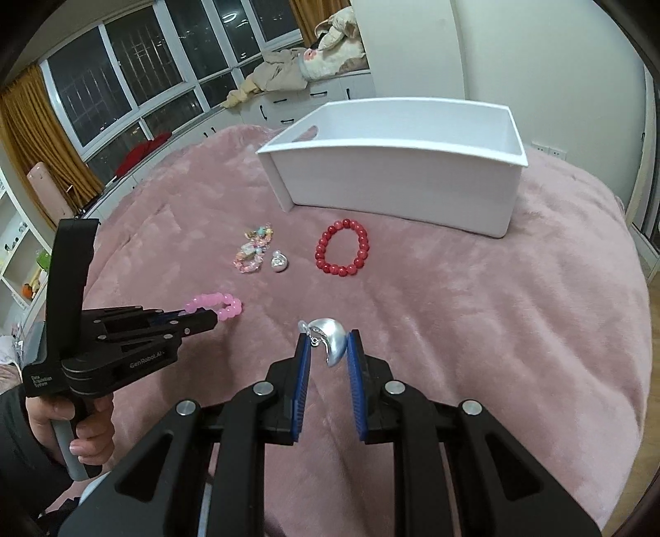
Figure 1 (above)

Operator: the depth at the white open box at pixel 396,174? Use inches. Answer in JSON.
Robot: {"result_in": 8.8}
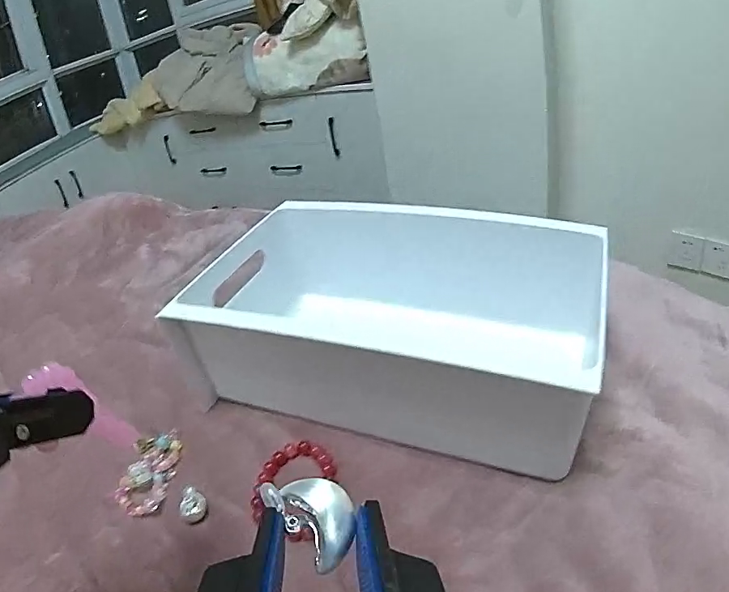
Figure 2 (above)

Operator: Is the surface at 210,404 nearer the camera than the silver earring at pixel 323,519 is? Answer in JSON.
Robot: {"result": false}
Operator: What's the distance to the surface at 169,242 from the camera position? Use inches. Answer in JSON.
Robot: {"result_in": 26.6}
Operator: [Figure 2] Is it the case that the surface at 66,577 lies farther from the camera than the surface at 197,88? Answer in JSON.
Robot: {"result": false}
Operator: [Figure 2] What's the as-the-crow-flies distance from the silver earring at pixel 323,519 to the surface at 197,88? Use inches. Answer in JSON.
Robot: {"result_in": 69.8}
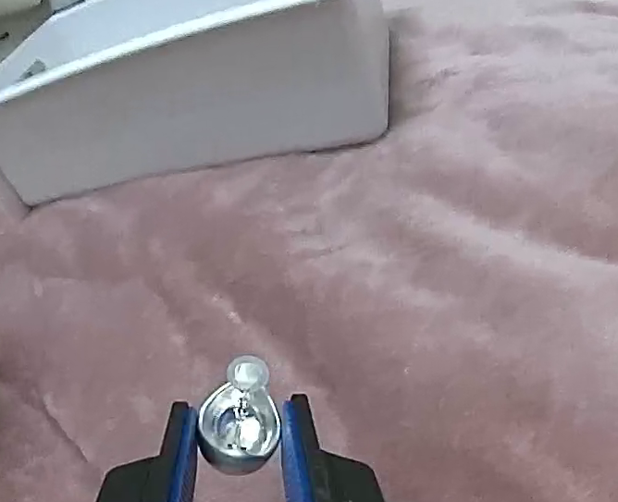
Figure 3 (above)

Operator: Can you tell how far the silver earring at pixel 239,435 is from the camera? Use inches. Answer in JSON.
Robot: {"result_in": 4.5}
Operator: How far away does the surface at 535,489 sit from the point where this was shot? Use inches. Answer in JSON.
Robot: {"result_in": 5.4}
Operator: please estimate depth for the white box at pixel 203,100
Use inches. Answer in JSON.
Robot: {"result_in": 12.4}
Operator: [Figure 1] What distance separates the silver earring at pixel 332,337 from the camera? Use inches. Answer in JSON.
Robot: {"result_in": 4.8}
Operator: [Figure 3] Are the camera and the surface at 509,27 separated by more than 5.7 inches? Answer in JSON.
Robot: {"result": true}
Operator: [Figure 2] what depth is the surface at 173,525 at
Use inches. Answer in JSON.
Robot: {"result_in": 11.8}
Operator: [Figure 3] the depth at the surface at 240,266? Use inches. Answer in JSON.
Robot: {"result_in": 10.5}
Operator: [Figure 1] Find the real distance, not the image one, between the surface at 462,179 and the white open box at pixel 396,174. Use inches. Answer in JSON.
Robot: {"result_in": 2.5}
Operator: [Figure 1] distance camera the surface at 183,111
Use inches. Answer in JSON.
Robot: {"result_in": 72.5}
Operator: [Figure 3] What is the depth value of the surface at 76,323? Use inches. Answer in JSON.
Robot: {"result_in": 11.2}
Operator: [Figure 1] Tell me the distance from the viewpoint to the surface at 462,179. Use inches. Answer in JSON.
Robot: {"result_in": 7.5}
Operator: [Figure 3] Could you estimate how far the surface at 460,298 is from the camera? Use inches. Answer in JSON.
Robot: {"result_in": 8.0}
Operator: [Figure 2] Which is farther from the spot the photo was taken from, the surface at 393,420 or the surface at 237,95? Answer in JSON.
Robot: {"result": "surface at 237,95"}
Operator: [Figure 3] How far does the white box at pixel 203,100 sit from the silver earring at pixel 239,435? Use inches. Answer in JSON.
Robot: {"result_in": 9.4}
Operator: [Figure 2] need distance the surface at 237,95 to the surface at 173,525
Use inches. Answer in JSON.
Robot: {"result_in": 60.5}
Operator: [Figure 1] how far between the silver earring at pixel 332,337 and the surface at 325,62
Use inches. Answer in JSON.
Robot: {"result_in": 61.3}
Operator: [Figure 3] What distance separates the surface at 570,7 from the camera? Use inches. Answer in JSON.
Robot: {"result_in": 13.9}
